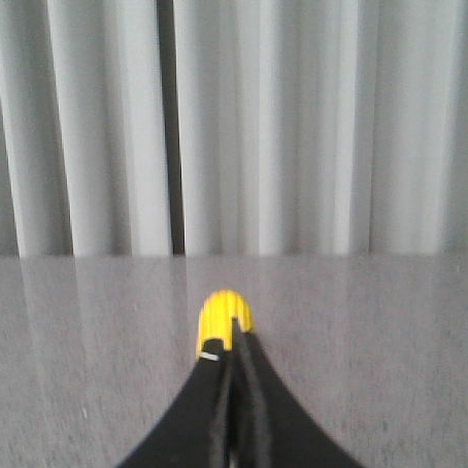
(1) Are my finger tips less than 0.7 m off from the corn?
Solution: yes
